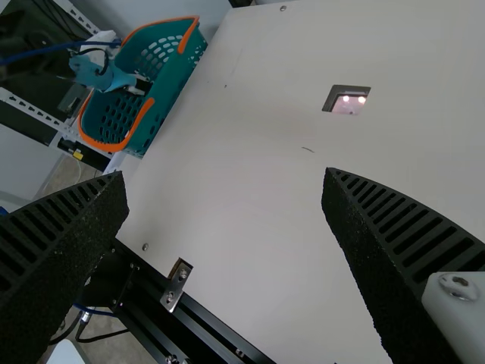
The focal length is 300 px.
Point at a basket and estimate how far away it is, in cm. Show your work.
Position in the image: (118, 120)
Opposite edges: (101, 149), (179, 18)
Size in pixels = sqrt((179 - 101)^2 + (149 - 18)^2) = 152 px
Real size: about 39.2 cm
Distance = focal length * real size / size in pixels = 300 * 39.2 / 152 = 77.4 cm
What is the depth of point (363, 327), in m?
0.334
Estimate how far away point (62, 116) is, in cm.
115.4
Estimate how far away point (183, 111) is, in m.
0.668
